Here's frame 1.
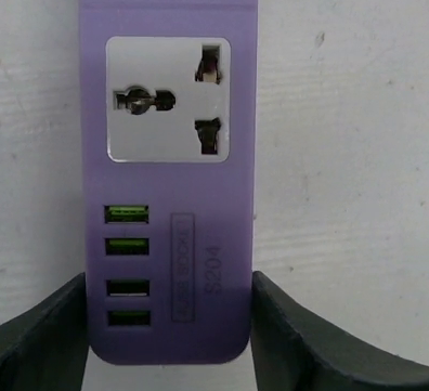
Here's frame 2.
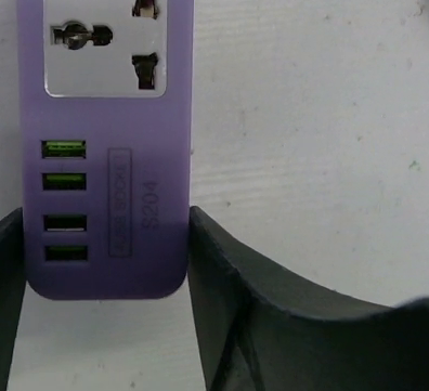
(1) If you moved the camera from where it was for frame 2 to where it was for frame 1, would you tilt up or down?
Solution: Up
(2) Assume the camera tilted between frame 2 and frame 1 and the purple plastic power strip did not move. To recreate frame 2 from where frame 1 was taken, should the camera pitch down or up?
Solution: Down
